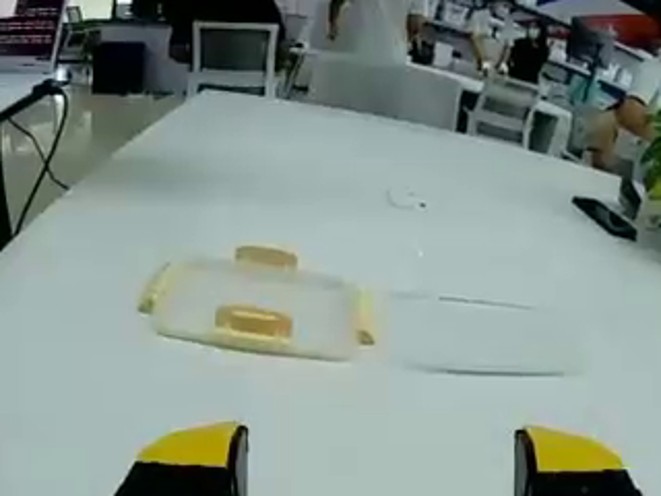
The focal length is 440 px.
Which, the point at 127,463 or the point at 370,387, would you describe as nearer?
the point at 127,463

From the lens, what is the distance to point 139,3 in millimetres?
4164

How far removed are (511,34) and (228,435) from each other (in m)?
5.610

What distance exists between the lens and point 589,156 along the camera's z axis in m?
2.301

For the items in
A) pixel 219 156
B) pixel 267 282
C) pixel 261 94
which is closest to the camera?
pixel 267 282

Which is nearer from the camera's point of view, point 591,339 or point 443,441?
point 443,441

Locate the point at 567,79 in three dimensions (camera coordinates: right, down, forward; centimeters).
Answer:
(260.7, -188.7, 410.3)

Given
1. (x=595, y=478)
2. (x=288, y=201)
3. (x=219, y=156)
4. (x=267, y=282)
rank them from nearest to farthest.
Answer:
(x=595, y=478)
(x=267, y=282)
(x=288, y=201)
(x=219, y=156)

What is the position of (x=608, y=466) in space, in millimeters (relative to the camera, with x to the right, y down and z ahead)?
(60, 50, 74)

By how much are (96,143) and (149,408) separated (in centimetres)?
306.9

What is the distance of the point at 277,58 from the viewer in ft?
7.207

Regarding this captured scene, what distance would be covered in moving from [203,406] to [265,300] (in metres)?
0.125

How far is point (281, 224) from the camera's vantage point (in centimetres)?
53.1

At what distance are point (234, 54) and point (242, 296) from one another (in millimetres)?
2094

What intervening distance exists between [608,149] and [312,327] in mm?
2431

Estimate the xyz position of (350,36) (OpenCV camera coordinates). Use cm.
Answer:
(9.5, -130.4, 247.9)

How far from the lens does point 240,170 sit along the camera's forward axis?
65.8 centimetres

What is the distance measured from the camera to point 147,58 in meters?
3.951

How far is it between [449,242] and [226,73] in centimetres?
203.1

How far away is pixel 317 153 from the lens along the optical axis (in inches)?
31.03

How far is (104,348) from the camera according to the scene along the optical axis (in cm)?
30.5

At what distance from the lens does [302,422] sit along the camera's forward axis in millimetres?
285
